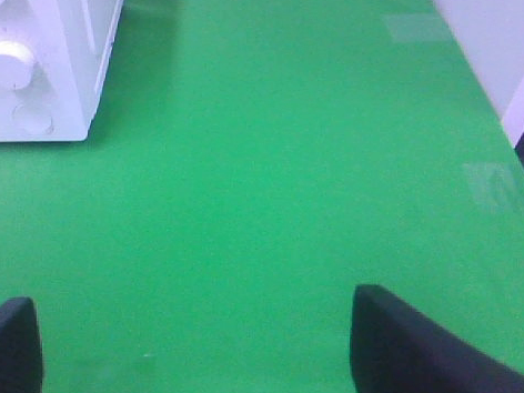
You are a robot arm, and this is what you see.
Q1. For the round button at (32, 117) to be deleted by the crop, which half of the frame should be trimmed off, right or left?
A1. left

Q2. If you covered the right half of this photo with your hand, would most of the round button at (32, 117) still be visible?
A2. yes

